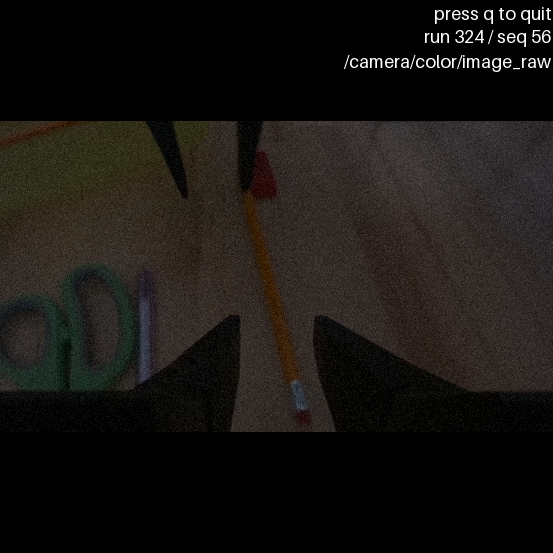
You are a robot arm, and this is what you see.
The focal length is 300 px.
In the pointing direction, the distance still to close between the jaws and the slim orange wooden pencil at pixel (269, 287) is seven centimetres.
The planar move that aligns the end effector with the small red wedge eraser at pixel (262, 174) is zero centimetres left and five centimetres up.
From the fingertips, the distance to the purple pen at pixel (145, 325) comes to nine centimetres.
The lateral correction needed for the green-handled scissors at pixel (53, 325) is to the left.
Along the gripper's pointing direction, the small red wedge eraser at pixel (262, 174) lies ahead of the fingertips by fifteen centimetres.
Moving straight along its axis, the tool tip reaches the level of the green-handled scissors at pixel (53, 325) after four centimetres.
